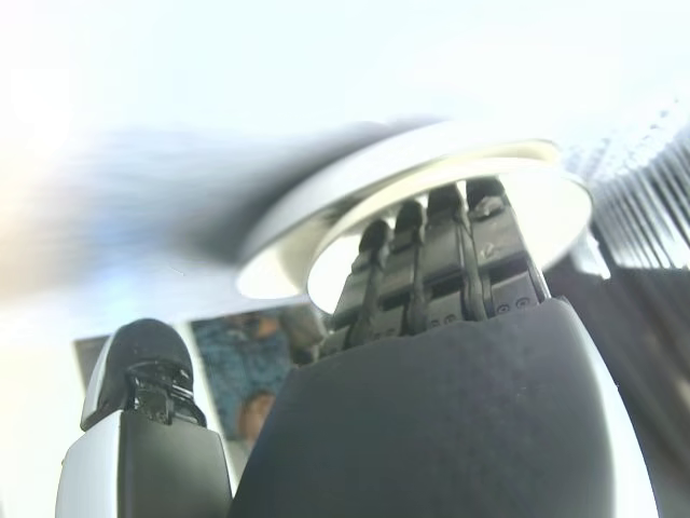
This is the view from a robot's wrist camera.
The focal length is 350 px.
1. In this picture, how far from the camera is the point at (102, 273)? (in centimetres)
about 17.8 cm
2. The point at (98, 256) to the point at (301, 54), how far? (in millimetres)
about 132 mm
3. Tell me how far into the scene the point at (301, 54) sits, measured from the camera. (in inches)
about 3.9 in
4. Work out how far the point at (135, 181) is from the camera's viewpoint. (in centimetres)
about 12.3 cm
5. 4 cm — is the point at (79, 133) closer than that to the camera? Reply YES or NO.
NO
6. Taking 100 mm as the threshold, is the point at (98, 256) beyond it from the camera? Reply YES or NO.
YES
